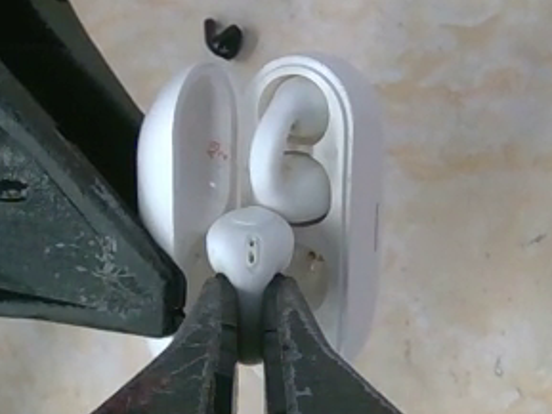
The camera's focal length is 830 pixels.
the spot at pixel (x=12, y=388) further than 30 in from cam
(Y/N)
N.
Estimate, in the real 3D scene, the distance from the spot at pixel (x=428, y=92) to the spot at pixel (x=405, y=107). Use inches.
Roughly 0.5 in in a straight line.
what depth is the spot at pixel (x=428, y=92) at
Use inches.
Maybe 14.1 in.
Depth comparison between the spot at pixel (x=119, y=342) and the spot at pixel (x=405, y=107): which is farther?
That would be the spot at pixel (x=119, y=342).
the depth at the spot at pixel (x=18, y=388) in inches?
It's about 19.0 in away.
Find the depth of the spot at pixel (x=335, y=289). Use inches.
6.2 in from the camera.
